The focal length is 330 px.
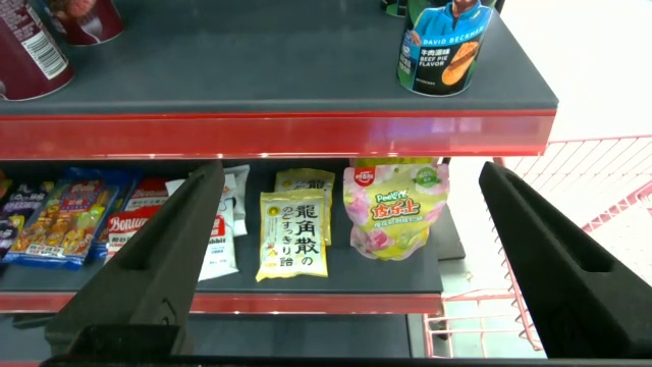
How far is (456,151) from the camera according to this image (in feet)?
1.013

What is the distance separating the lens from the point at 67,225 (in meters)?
0.699

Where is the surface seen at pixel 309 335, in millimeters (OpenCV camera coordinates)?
(-43, 411, 882)

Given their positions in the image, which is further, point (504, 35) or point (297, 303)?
point (297, 303)

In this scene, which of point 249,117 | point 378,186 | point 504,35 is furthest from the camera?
point 378,186

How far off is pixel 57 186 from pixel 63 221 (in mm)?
110

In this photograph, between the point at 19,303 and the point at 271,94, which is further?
the point at 19,303

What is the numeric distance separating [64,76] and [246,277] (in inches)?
18.44

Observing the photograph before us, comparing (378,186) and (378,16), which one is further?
(378,186)

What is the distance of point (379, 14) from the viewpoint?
0.391 meters

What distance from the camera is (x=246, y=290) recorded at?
0.655m

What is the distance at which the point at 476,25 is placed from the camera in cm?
25.0

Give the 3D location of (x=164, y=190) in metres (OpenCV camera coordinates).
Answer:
(-0.372, 0.018, 0.763)

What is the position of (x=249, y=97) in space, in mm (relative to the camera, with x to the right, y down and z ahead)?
(-69, -77, 299)

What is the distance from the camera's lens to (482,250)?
130.3 centimetres

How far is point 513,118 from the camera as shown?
29.3cm

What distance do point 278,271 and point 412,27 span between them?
532 mm

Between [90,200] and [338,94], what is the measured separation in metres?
0.709

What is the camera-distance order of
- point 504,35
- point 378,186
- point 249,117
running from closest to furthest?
point 249,117 < point 504,35 < point 378,186

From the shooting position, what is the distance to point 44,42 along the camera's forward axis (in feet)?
0.968

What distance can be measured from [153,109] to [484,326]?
1178 millimetres

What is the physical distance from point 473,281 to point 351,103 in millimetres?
1167

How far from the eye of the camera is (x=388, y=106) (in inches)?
11.45
